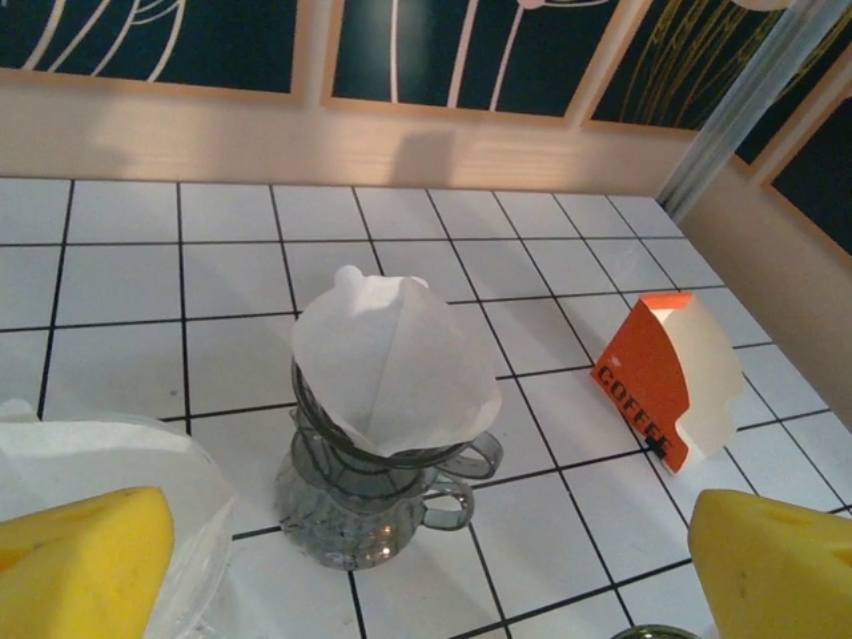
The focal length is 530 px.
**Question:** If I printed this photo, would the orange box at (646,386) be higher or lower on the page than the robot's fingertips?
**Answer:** In the photo, the orange box at (646,386) appears higher than the robot's fingertips.

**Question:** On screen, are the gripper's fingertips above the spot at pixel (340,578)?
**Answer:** Yes.

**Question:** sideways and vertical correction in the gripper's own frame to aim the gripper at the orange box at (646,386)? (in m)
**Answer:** Go 0.201 m to the right and 0.195 m down.

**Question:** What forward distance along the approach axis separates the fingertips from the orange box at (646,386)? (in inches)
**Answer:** Close to 13.3 in.

